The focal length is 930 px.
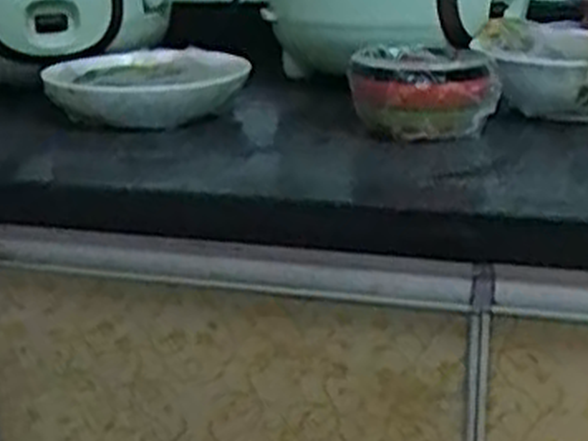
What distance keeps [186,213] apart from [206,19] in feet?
1.496

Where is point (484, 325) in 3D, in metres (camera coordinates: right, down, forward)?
(0.128, 0.071, 0.625)

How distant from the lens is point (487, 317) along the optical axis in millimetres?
622

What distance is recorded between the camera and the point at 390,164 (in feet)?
2.440

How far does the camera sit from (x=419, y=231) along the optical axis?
59.0 centimetres

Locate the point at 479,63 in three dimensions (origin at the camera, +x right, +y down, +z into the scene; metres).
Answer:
(0.141, -0.119, 0.705)

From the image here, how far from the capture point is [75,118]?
32.05 inches

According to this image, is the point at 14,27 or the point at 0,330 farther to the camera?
the point at 14,27

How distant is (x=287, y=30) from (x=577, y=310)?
0.432 meters

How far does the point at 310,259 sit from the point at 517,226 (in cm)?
14.9

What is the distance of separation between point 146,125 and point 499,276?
0.318 meters

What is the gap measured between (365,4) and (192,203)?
30.7cm

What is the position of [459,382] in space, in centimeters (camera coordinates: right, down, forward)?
(11.5, 11.2, 64.5)

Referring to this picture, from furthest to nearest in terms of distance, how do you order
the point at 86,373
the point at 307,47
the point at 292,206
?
the point at 307,47
the point at 86,373
the point at 292,206

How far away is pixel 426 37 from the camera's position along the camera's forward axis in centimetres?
81.0

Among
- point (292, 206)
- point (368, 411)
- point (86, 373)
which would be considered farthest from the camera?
point (86, 373)

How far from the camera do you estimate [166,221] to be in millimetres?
660

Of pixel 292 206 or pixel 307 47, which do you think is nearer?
pixel 292 206

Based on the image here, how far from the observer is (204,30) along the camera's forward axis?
1.045 metres

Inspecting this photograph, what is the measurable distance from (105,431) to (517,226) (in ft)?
1.266

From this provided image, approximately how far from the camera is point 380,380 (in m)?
0.663

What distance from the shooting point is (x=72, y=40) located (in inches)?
35.38

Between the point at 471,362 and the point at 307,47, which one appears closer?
the point at 471,362
